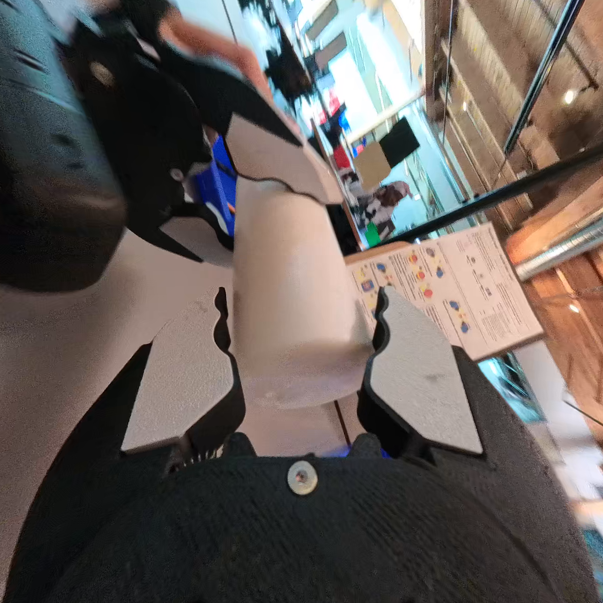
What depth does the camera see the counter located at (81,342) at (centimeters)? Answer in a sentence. From where the picture was taken, the counter located at (81,342) is about 22 centimeters away.
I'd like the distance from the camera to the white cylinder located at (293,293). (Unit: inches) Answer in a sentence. The estimated depth of the white cylinder located at (293,293) from the camera is 4 inches.
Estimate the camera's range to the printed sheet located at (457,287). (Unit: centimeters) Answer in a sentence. Measured from the camera, the printed sheet located at (457,287) is 58 centimeters away.
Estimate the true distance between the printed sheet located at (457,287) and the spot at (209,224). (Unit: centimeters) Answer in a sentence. Measured point to point, the printed sheet located at (457,287) and the spot at (209,224) are 59 centimeters apart.
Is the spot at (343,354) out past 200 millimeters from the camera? No.
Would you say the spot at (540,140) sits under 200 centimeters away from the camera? No.
